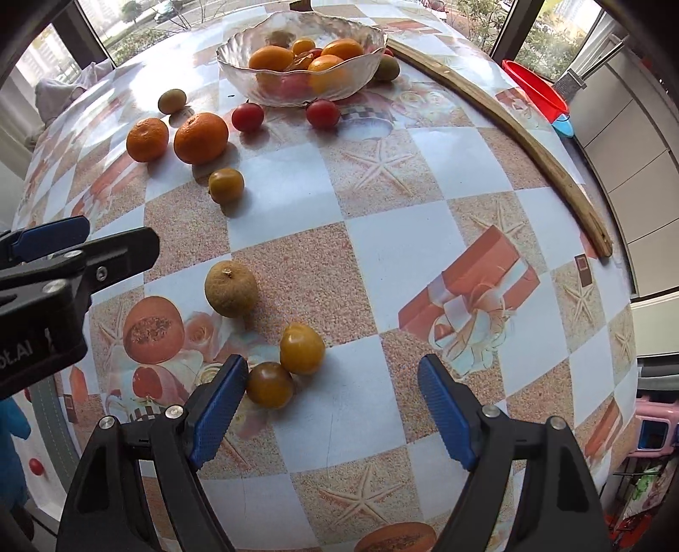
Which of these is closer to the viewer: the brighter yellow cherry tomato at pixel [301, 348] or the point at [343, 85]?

The brighter yellow cherry tomato at pixel [301, 348].

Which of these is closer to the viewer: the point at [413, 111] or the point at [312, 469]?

The point at [312, 469].

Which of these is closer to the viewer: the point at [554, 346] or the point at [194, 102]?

The point at [554, 346].

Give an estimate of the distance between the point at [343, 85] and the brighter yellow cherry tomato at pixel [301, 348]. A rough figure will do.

Approx. 16 centimetres.

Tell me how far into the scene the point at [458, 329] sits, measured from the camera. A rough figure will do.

Approx. 13 centimetres.

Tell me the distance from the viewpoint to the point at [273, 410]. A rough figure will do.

Approx. 12 centimetres.

